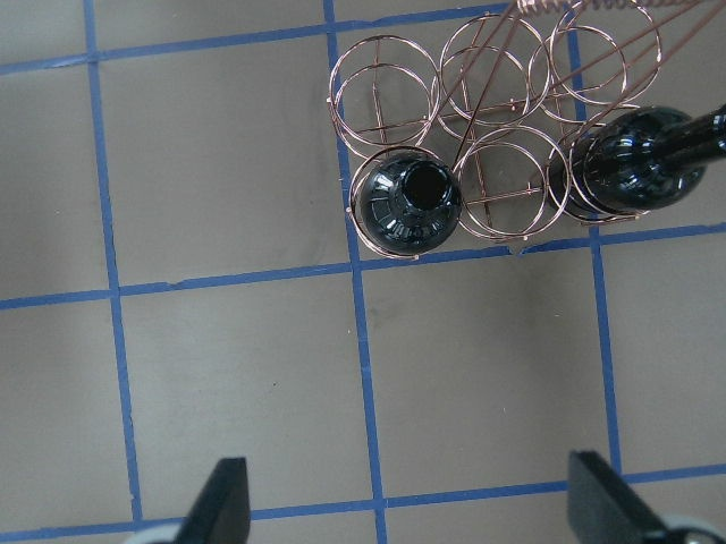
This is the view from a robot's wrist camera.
- nearer to lens (pixel x=385, y=179 / pixel x=136, y=59): pixel x=385, y=179
- sensor-to-pixel x=342, y=278 distance: 0.524 m
- distance pixel x=342, y=278 to pixel x=398, y=392: 0.128 m
- distance from camera to pixel x=104, y=322: 0.529 m
- pixel x=423, y=469 camera range: 0.524 m
- viewer distance to pixel x=398, y=392: 0.524 m
- pixel x=459, y=296 distance from lens: 0.521 m
- dist pixel x=385, y=179 to pixel x=459, y=296: 0.210 m
